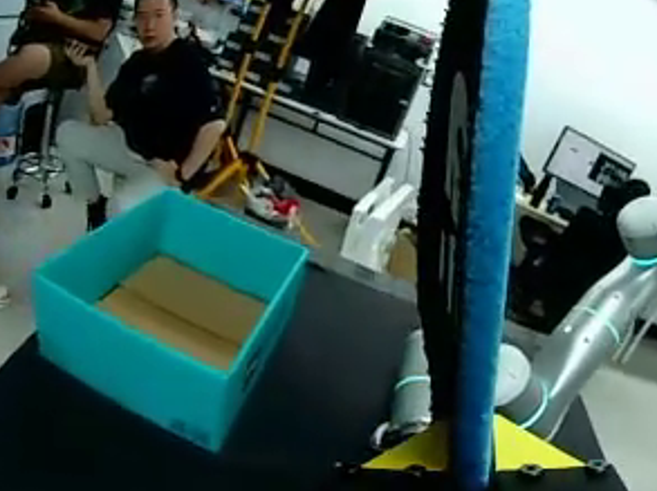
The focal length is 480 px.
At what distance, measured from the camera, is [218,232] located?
85.2 cm

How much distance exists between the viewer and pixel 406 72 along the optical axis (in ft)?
8.585

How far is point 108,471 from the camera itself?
0.476 metres

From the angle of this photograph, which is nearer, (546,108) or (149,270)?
(149,270)

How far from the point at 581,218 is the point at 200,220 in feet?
6.496

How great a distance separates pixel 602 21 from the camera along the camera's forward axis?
100.35 inches

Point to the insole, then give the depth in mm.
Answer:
(474, 249), 69 mm

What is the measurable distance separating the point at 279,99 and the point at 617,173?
2.327 meters

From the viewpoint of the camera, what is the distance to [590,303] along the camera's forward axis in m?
0.687

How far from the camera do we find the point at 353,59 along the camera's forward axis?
264.9cm

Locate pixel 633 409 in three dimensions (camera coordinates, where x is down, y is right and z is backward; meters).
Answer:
(1.018, 1.748, -2.273)

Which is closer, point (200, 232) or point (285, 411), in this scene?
point (285, 411)

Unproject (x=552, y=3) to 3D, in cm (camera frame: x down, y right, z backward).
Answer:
(-164.5, 138.9, -260.1)

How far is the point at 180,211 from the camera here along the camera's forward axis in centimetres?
85.9

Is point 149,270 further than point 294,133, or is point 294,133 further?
point 294,133

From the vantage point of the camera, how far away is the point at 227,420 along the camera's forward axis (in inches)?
22.44

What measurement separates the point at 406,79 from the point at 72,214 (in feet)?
6.695

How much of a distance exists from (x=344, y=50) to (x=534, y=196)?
1506mm
